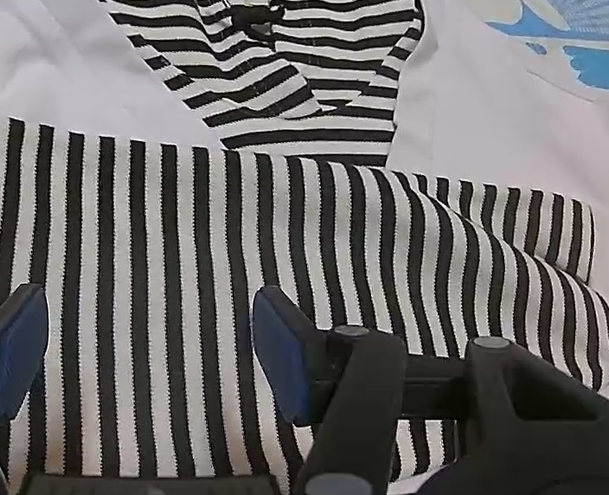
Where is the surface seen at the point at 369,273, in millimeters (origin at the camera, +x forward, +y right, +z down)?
(336, 34, 14)

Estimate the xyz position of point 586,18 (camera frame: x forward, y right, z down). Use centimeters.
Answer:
(50.5, 26.0, -18.6)

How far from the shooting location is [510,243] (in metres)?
0.372

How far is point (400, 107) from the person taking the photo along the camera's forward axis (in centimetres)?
38.3

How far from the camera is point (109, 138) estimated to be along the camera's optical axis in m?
0.305

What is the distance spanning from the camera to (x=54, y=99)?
1.033 feet

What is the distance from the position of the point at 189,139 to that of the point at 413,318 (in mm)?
152

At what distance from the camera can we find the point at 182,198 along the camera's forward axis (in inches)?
12.38

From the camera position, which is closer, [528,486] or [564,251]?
[528,486]

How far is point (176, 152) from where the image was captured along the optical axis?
31.8 cm

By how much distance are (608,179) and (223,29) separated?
0.290m

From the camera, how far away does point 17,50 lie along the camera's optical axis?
314mm

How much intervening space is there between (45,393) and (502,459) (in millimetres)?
235

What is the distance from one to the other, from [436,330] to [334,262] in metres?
0.066

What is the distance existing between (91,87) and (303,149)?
0.398 feet

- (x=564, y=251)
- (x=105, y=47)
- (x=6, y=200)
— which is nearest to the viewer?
(x=6, y=200)

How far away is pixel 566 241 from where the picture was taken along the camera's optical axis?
0.384 m

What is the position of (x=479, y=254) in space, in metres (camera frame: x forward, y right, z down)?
(0.353, 0.099, 0.006)

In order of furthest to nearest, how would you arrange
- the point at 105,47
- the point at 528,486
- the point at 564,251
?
the point at 564,251
the point at 105,47
the point at 528,486

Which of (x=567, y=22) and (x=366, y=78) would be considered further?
(x=567, y=22)

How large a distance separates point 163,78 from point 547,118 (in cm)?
26.5

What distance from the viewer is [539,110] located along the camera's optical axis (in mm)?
424

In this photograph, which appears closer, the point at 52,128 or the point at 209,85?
the point at 52,128
